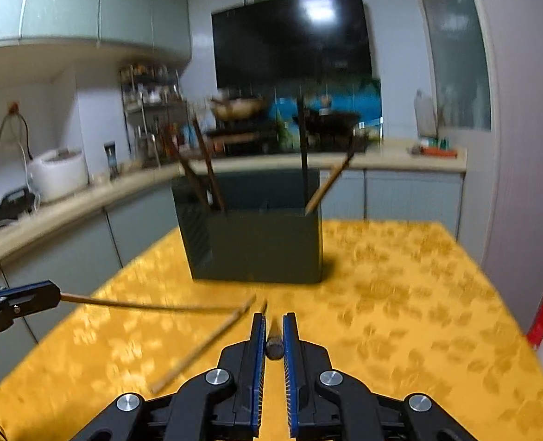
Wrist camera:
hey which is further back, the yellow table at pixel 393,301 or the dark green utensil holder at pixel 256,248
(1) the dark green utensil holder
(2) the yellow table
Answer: (1)
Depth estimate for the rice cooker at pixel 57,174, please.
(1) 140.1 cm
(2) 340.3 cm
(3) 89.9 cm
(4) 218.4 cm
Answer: (3)
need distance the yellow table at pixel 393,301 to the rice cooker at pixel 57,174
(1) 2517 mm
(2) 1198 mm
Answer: (2)
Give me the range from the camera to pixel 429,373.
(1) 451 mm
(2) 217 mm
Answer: (2)
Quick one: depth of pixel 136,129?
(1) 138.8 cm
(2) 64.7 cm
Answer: (1)
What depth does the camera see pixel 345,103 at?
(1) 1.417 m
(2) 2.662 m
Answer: (1)
